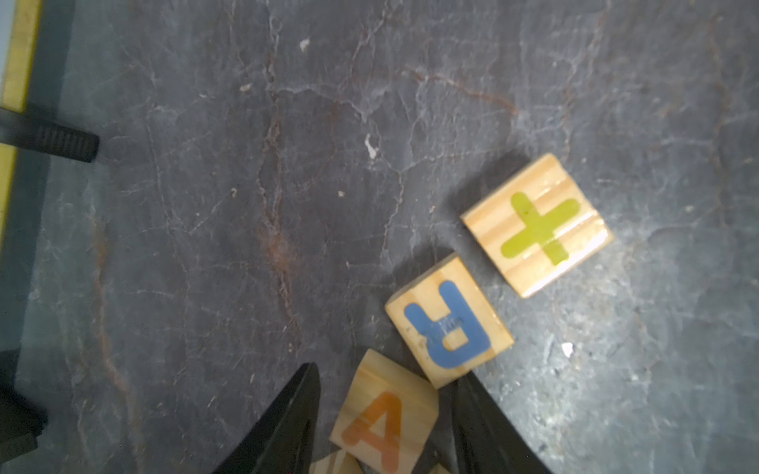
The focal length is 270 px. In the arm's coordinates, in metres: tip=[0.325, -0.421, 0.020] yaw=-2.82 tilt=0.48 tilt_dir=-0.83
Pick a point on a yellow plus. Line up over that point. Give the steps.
Yellow plus: pixel (541, 224)
Spot straight below the gripper: (382, 380)
Gap right in the image ≈ 0.048 m
Gap up in the image ≈ 0.053 m
Image right, in the arm's axes = (cos(yaw), sin(yaw)) = (cos(-2.82), sin(-2.82)) = (-0.949, -0.316)
Image up, in the arm's axes = (-sin(yaw), cos(yaw)) = (0.316, -0.949)
Move = gap right × image right + gap up × image up = 0.048 × (-0.949, -0.316) + 0.053 × (0.316, -0.949) = (-0.029, -0.065) m
New position = tip + move = (0.325, -0.421) + (-0.029, -0.065) = (0.296, -0.486) m
Distance to move = √((-0.029)² + (-0.065)²) = 0.071 m
Lined up already (within 0.02 m)? 0.071 ≥ 0.02, so no
